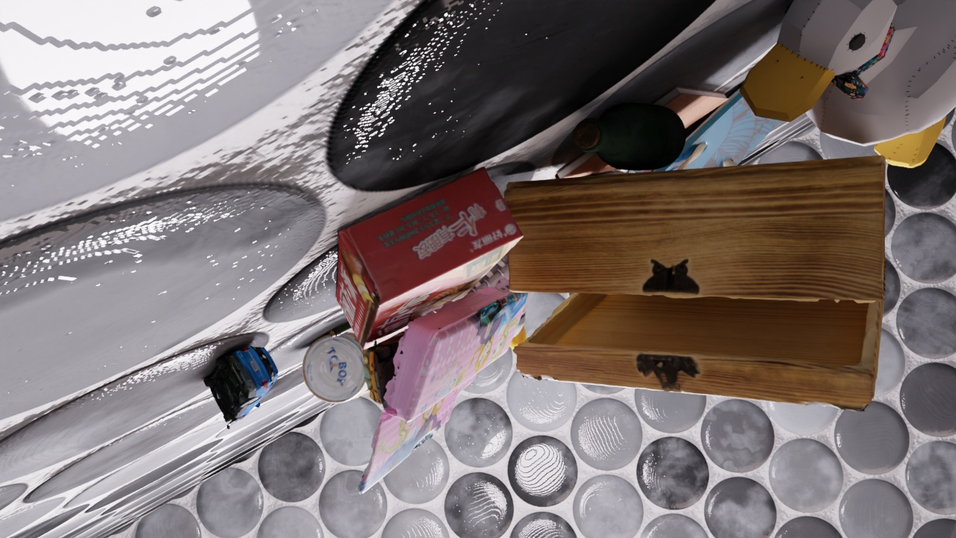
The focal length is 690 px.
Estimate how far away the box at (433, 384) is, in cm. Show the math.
Edges: (526, 293), (359, 486)
Physical size: about 23.4 cm
Apparent size = sqrt((526 - 359)^2 + (486 - 293)^2) = 255 px
Distance from the camera = focal length * physical size / apparent size = 690 * 23.4 / 255 = 63.3 cm
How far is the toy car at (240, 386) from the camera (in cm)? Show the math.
Edges: (214, 398), (274, 361)
Physical size: about 6.8 cm
Apparent size = sqrt((274 - 214)^2 + (398 - 361)^2) = 70 px
Distance from the camera = focal length * physical size / apparent size = 690 * 6.8 / 70 = 67.0 cm
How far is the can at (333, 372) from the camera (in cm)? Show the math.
Edges: (333, 335), (333, 403)
Physical size: about 8.4 cm
Apparent size = 403 - 335 = 68 px
Distance from the camera = focal length * physical size / apparent size = 690 * 8.4 / 68 = 85.2 cm
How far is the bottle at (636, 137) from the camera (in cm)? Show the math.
Edges: (572, 135), (687, 135)
Physical size: about 8.9 cm
Apparent size = 687 - 572 = 115 px
Distance from the camera = focal length * physical size / apparent size = 690 * 8.9 / 115 = 53.4 cm
